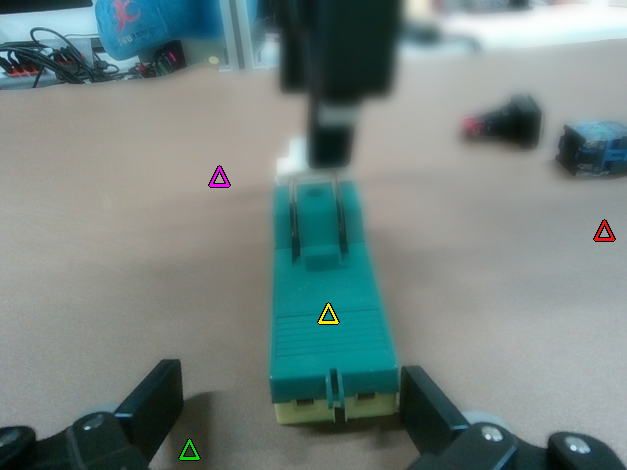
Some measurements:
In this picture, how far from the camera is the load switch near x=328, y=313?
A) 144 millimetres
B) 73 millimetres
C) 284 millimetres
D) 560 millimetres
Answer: A
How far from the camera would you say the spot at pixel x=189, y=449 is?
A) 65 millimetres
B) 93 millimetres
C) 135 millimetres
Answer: C
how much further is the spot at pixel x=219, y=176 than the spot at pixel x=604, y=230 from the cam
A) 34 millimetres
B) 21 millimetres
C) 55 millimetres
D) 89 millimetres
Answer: D
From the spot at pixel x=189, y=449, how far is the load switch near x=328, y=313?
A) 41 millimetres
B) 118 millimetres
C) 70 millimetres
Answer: C
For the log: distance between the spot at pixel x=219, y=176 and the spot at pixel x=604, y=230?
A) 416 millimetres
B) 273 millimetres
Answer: B
